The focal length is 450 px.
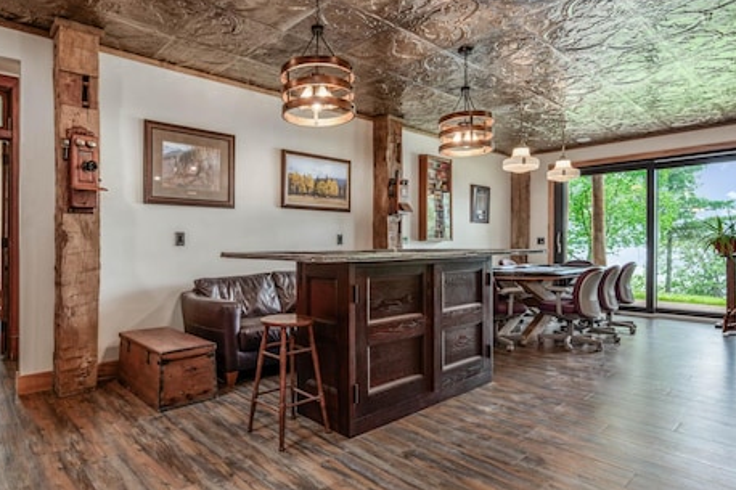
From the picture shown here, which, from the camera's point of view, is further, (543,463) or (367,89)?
(367,89)

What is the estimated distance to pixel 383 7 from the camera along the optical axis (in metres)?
3.39

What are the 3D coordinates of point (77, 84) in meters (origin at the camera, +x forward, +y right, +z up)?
(3.31, -2.25, 1.24)

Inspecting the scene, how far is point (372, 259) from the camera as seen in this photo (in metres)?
2.63

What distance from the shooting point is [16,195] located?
3372 mm

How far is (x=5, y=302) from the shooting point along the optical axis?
4.06 meters

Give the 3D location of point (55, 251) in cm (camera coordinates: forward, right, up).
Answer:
(326, -245, -5)

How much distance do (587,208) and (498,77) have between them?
172 inches

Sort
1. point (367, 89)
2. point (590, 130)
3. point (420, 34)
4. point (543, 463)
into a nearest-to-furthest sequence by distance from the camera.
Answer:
point (543, 463) < point (420, 34) < point (367, 89) < point (590, 130)

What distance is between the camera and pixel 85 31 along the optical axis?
3338 mm

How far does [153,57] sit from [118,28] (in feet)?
1.68

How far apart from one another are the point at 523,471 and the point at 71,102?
12.7 ft

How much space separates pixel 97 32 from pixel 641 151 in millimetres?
7580

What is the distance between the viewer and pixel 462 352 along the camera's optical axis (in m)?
3.46

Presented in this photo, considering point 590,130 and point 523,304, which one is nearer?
point 523,304

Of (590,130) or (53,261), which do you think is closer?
(53,261)

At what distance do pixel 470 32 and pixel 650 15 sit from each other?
1287mm

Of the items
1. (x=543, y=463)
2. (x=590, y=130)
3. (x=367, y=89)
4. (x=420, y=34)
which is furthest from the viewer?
(x=590, y=130)

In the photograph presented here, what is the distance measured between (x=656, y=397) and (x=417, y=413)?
1859 millimetres

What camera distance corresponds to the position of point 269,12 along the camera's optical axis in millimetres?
3360

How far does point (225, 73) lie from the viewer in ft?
14.5

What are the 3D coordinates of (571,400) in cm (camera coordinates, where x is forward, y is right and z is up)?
(342, 144, -114)

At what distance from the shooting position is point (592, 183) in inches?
328
